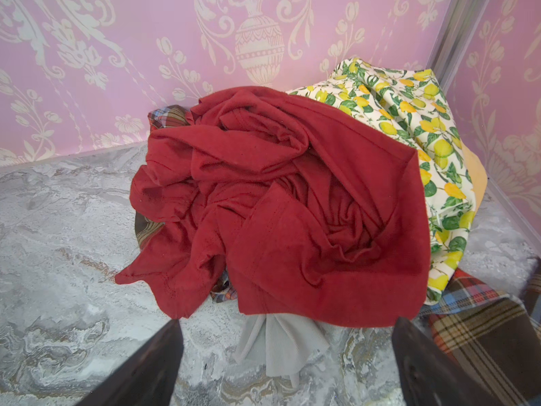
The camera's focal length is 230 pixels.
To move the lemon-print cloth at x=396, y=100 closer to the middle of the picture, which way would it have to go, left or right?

left

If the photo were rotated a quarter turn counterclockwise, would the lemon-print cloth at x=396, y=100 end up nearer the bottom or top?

top

